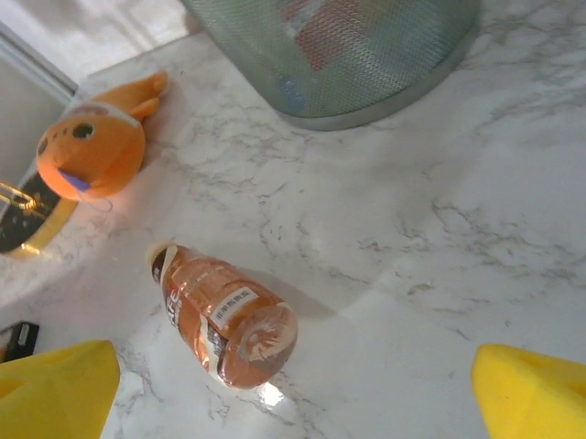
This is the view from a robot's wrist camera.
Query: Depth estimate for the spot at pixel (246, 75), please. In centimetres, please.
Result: 30
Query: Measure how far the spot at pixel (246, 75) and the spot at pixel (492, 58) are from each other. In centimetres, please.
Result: 19
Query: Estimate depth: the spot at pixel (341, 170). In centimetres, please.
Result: 29
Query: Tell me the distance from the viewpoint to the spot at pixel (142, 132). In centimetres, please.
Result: 42
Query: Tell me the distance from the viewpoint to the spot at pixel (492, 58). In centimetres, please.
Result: 27
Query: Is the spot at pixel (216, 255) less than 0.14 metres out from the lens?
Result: no
